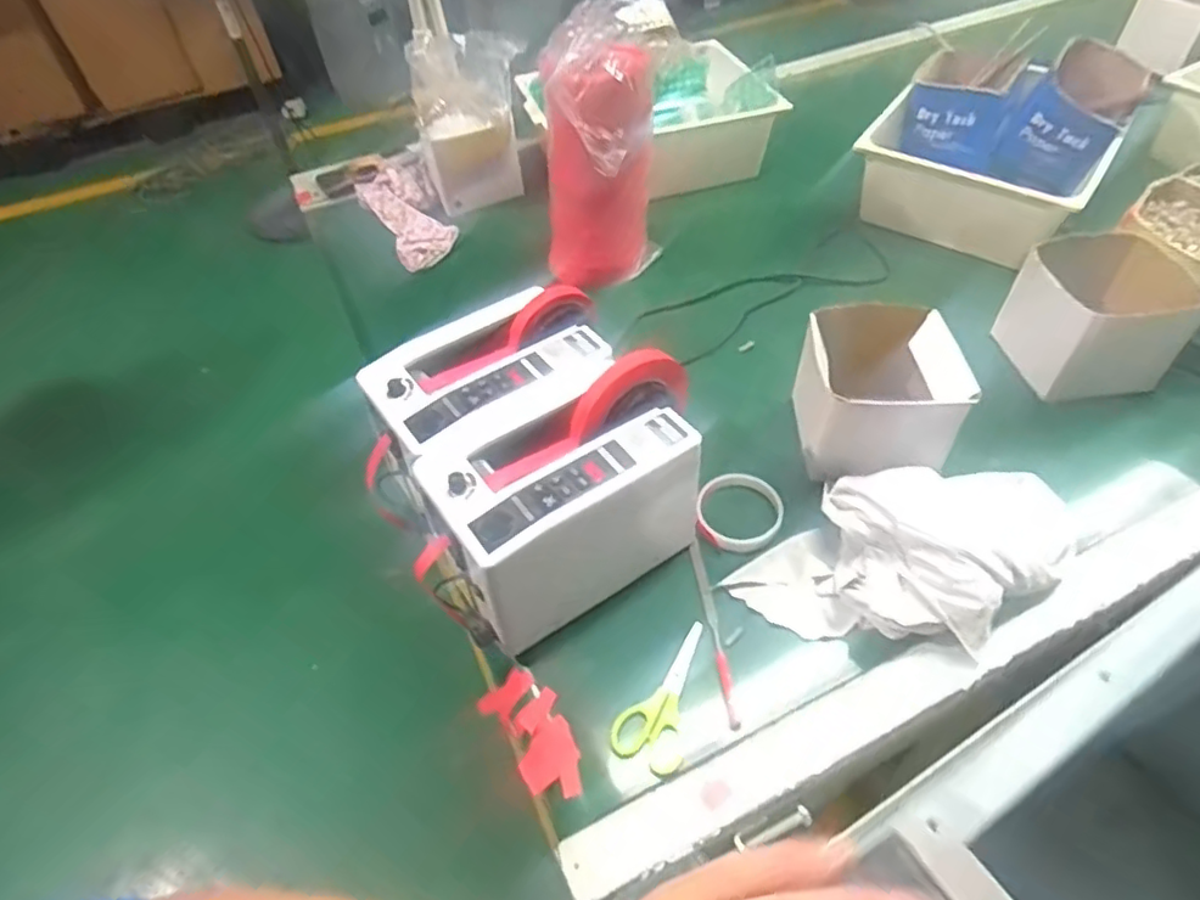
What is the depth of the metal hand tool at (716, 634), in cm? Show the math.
Edges: (694, 540), (737, 730)
Real size across the view ≈ 17.0 cm
Size in pixels = sqrt((737 - 694)^2 + (730 - 540)^2) = 195 px
Focal length ≈ 700 px
Depth = focal length * real size / size in pixels = 700 * 17.0 / 195 = 61.0 cm
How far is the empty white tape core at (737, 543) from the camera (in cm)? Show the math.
Edges: (695, 512), (784, 512)
Real size across the view ≈ 8.7 cm
Size in pixels = 784 - 695 = 89 px
Depth = focal length * real size / size in pixels = 700 * 8.7 / 89 = 68.4 cm
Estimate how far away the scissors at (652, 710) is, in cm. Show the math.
Edges: (692, 625), (667, 776)
Real size across the view ≈ 12.7 cm
Size in pixels = sqrt((692 - 667)^2 + (776 - 625)^2) = 153 px
Depth = focal length * real size / size in pixels = 700 * 12.7 / 153 = 58.1 cm
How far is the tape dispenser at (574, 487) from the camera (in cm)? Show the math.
Edges: (458, 563), (701, 438)
Real size across the view ≈ 24.1 cm
Size in pixels = sqrt((701 - 458)^2 + (563 - 438)^2) = 273 px
Depth = focal length * real size / size in pixels = 700 * 24.1 / 273 = 61.8 cm
